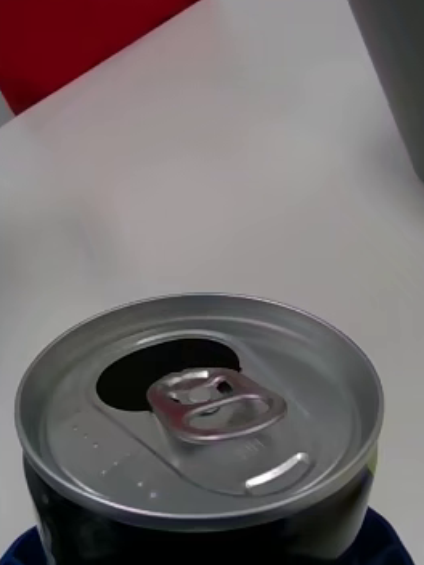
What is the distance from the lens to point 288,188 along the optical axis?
451 millimetres

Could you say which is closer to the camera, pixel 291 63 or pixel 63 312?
pixel 63 312

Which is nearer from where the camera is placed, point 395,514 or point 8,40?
point 395,514

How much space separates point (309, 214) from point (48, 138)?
41.2 centimetres

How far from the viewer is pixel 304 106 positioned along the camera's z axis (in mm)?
526

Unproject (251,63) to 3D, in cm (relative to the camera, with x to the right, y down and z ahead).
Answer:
(3.9, -21.8, 63.9)

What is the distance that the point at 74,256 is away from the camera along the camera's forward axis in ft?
1.651

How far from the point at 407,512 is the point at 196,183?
327 millimetres

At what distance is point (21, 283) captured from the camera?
1.659ft

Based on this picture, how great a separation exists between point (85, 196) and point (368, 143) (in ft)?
0.842

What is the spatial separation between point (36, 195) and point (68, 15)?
0.333m

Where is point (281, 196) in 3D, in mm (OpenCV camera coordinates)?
(49, -60, 446)

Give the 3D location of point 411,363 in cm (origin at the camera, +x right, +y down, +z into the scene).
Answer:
(9.4, 3.8, 29.7)

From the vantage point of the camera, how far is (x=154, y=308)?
12.5 centimetres

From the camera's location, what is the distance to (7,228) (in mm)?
592

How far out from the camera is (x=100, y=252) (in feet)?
1.608

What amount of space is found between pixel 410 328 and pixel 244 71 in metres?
0.397

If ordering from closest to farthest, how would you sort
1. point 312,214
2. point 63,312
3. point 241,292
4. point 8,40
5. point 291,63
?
point 241,292
point 312,214
point 63,312
point 291,63
point 8,40

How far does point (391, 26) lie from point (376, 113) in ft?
0.555

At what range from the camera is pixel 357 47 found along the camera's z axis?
0.561m

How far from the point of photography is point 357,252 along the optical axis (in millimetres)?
371

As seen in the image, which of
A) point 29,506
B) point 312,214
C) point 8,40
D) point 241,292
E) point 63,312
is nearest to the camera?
point 29,506

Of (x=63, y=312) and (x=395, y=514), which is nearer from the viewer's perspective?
(x=395, y=514)
